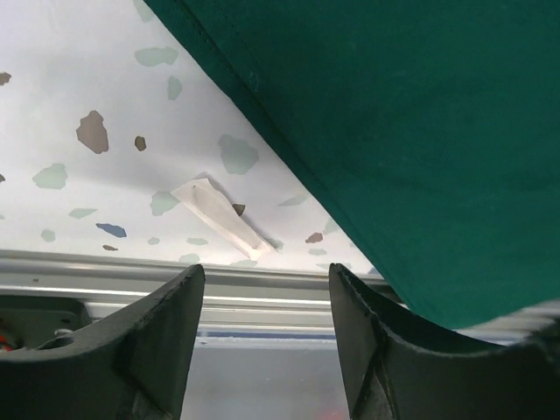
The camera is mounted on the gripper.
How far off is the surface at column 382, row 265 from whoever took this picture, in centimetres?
22.1 centimetres
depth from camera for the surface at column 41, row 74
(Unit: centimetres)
11.7 centimetres
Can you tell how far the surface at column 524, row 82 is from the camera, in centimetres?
12.9 centimetres
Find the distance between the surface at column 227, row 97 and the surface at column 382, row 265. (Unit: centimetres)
14.8 centimetres
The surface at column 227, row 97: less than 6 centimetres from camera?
No
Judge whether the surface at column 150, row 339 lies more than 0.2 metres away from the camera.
No
